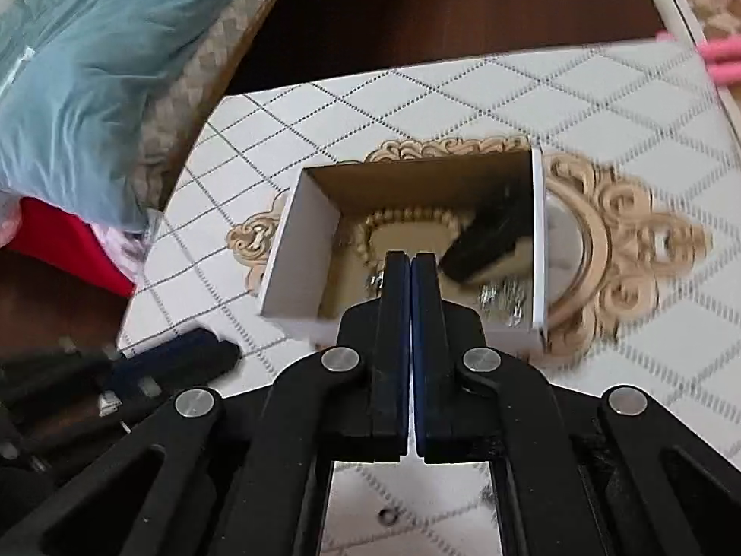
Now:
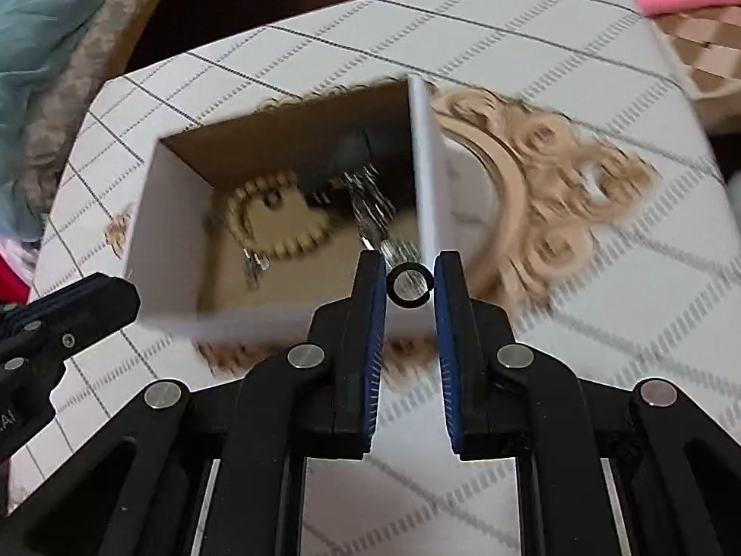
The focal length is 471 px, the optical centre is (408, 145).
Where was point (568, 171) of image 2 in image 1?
[642, 232]
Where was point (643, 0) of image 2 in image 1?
[720, 70]
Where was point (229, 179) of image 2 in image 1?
[359, 208]
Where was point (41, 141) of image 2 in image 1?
[152, 141]
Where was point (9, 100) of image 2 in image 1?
[127, 101]
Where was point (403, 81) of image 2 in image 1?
[525, 149]
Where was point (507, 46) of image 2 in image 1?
[601, 119]
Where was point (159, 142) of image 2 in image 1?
[304, 172]
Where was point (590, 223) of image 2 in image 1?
[656, 277]
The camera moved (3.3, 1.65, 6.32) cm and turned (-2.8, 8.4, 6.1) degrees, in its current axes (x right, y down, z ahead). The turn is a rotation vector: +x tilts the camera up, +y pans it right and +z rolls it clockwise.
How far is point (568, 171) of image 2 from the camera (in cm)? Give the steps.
In image 1: (642, 232)
Lens distortion: too large to triangulate
Depth by eye ≈ 26.7 cm
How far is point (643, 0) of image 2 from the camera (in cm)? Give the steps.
In image 1: (720, 70)
Lens distortion: too large to triangulate
Depth by eye ≈ 60.0 cm
